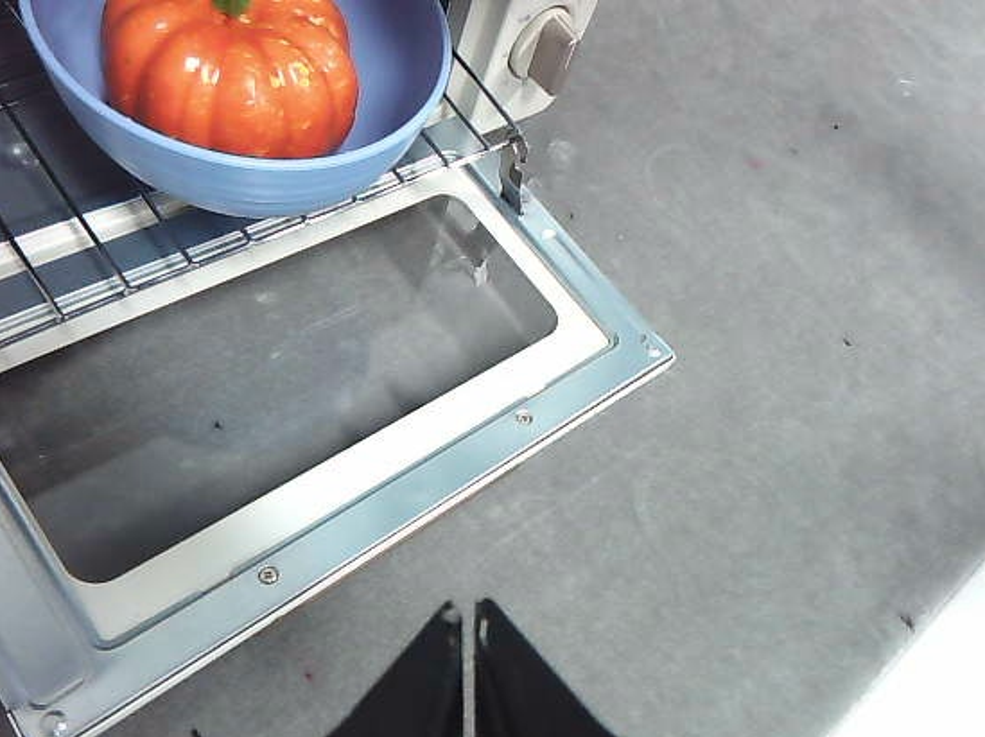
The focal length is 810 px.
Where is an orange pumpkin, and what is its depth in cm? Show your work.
Location: (230, 76)
Endpoints: (106, 78), (356, 78)
Size in pixels = 356 − 106 = 250 px
True size ≈ 8.4 cm
Distance from the camera = focal length × true size ÷ size in pixels = 810 × 8.4 ÷ 250 = 27.2 cm
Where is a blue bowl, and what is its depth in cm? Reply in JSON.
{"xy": [402, 40], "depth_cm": 33.0}
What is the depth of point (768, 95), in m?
0.561
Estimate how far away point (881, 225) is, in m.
0.527
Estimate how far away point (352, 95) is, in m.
0.300
